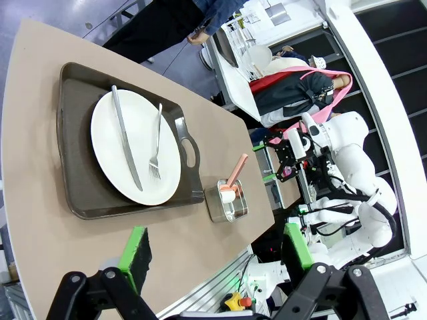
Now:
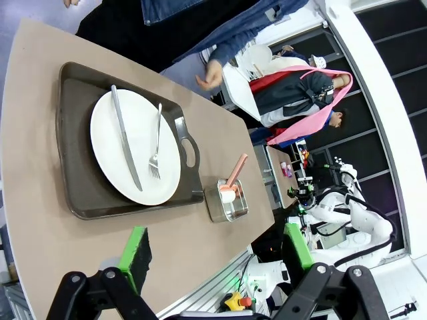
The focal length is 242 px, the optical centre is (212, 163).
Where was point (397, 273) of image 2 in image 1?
[397, 274]
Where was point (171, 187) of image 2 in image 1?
[172, 187]
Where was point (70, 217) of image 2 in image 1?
[71, 216]
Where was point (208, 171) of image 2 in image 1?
[208, 171]
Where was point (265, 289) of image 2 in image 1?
[265, 289]
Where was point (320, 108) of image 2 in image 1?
[320, 108]
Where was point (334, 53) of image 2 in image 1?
[334, 53]
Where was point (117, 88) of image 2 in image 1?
[118, 88]
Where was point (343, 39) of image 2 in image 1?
[343, 39]
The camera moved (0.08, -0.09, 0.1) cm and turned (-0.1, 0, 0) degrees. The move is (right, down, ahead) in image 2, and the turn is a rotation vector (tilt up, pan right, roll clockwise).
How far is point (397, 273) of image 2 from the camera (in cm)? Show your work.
Same point in image 1: (397, 274)
Lens distortion: too large to triangulate
Depth by eye ≈ 301.8 cm
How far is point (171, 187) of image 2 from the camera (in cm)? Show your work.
Same point in image 1: (172, 187)
Lens distortion: small
Corrected for the turn = (172, 187) rotated by (0.1, 0, 0) degrees = (172, 187)
Parallax in x = 172 - 171 = 1 px, too small to triangulate
Depth by eye ≈ 53.8 cm
